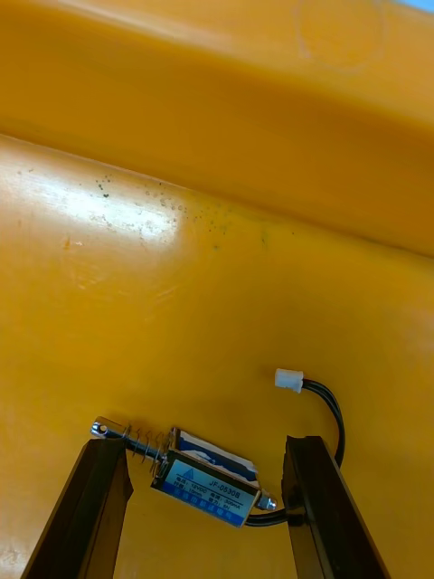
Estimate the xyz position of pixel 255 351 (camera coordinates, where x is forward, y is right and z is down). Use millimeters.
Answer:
(116, 15, 23)

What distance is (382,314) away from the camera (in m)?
0.117

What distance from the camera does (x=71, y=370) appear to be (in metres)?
0.113

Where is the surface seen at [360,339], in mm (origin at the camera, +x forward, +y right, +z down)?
(117, 50, 20)

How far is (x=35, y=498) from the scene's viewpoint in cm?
11.5

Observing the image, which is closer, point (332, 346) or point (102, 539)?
point (102, 539)

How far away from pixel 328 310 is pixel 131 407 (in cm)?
7.2

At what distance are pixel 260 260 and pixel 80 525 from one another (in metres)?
0.084

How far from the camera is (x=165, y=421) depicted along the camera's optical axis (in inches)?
4.54

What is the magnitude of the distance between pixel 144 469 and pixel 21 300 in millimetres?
67

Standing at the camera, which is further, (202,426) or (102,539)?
(202,426)

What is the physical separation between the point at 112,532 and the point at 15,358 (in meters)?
0.059

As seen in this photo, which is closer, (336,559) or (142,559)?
(336,559)

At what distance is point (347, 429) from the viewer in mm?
118

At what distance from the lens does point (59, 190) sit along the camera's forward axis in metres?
0.112

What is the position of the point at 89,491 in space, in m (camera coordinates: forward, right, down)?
(0.082, -0.028, 0.049)

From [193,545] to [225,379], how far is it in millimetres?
58

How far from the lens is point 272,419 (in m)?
0.117

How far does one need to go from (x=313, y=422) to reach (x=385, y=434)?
0.026m

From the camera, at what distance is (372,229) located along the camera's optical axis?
11.0 centimetres

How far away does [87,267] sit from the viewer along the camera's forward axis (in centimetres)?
11.3
